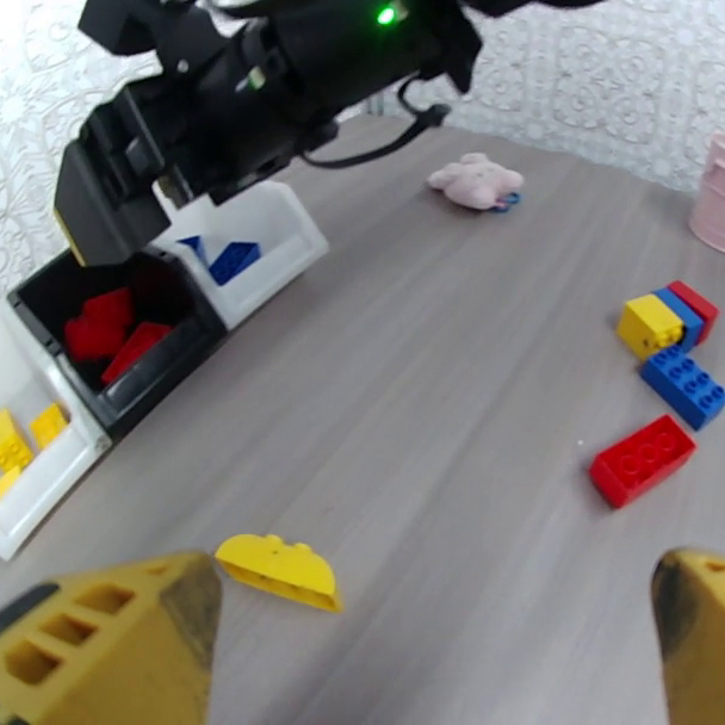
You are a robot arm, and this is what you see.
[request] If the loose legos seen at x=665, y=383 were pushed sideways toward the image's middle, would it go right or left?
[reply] Left.
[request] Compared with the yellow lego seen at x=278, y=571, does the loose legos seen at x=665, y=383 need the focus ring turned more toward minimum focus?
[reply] No.
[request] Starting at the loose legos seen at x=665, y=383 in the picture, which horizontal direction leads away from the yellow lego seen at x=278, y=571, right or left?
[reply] Right.
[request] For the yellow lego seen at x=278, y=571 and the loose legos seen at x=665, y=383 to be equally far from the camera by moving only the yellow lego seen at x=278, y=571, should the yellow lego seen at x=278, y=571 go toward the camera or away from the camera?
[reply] Away from the camera.
